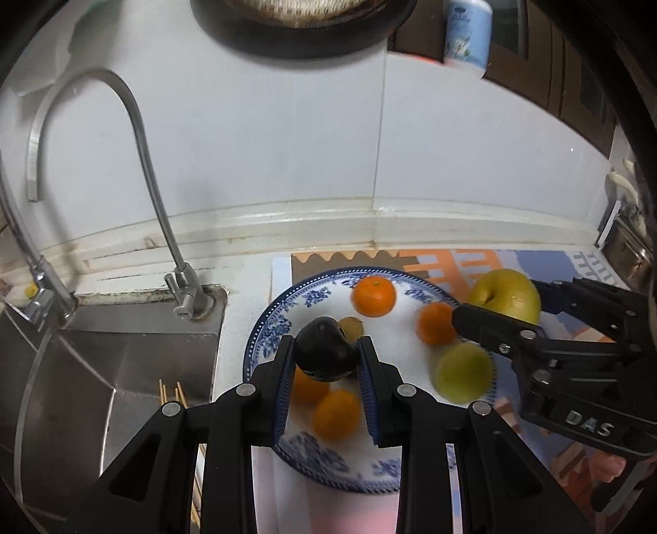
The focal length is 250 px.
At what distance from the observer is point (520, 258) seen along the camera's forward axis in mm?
316

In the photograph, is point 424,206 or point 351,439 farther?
point 424,206

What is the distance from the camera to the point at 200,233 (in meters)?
0.288

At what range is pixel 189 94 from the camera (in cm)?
18.1

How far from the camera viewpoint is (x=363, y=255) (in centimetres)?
29.9

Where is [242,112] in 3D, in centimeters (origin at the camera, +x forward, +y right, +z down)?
(20.9, -8.5, -17.2)

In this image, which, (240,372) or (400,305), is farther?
(400,305)

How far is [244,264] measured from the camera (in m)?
0.297

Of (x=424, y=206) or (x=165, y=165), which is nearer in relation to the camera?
(x=165, y=165)

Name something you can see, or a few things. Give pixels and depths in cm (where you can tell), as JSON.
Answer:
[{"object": "blue-patterned white plate", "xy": [316, 462], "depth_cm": 13.4}, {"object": "steel sink", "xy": [82, 369]}, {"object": "large yellow-green fruit", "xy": [505, 294], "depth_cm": 11.0}, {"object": "dark avocado", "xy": [326, 355], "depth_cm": 10.5}, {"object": "green fruit", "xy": [464, 373], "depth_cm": 15.0}]

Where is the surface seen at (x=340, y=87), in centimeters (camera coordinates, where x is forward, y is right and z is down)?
(20.3, 1.5, -19.6)

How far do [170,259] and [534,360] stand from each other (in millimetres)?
378

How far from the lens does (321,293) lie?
0.819 ft

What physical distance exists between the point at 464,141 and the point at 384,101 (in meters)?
0.119

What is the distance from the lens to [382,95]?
0.212m

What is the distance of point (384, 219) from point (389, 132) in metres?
0.110

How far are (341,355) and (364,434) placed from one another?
0.095 metres

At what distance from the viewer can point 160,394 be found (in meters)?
0.185
